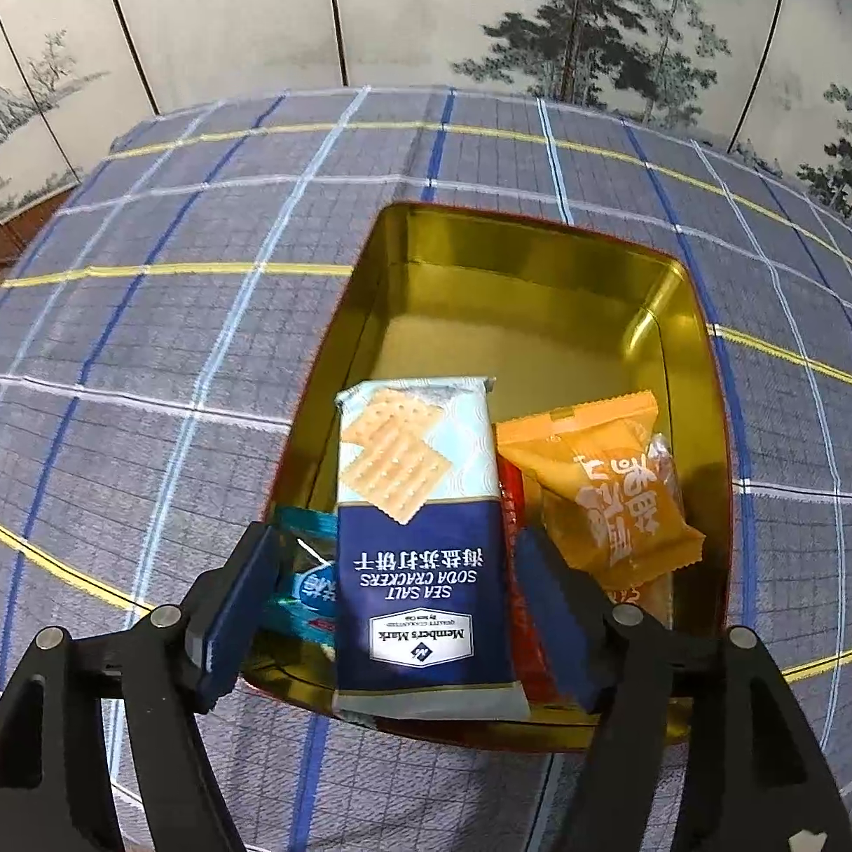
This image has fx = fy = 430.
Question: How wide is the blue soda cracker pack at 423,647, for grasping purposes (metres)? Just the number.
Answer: 0.051

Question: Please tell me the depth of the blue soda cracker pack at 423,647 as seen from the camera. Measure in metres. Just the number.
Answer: 0.111

